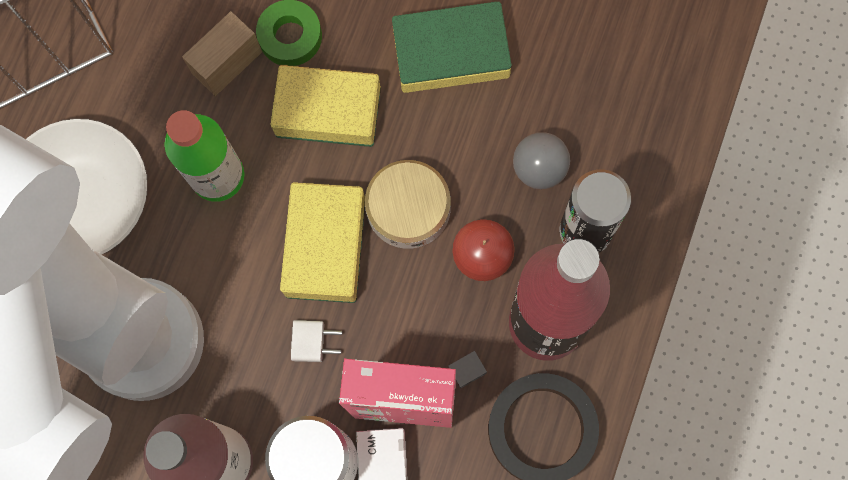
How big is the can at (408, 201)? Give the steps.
True size ≈ 8.8 cm
Edge pixels: (408, 160), (408, 248)
Size in pixels = 248 - 160 = 88 px
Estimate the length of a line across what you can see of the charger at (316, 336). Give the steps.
True size ≈ 3.9 cm
Edge pixels: (315, 361), (317, 321)
Size in pixels = sqrt((317 - 315)^2 + (361 - 321)^2) = 40 px
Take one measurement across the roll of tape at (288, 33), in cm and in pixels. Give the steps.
True size ≈ 6.8 cm
Edge pixels: (256, 33), (321, 33)
Size in pixels = 321 - 256 = 65 px
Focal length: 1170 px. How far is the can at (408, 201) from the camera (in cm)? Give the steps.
Depth = focal length * true size / size in pixels = 1170 * 8.8 / 88 = 117.0 cm
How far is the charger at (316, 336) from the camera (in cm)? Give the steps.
Depth = focal length * true size / size in pixels = 1170 * 3.9 / 40 = 114.1 cm
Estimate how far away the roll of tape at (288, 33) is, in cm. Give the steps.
Depth = focal length * true size / size in pixels = 1170 * 6.8 / 65 = 122.4 cm
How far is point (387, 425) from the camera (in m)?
1.14
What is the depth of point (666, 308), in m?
1.16
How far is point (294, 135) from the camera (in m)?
1.20
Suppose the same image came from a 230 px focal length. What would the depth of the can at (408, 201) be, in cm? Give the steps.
Depth = focal length * true size / size in pixels = 230 * 8.8 / 88 = 23.0 cm
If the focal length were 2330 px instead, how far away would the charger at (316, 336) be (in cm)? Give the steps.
Depth = focal length * true size / size in pixels = 2330 * 3.9 / 40 = 227.2 cm
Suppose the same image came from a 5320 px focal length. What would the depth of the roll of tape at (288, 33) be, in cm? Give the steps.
Depth = focal length * true size / size in pixels = 5320 * 6.8 / 65 = 556.6 cm
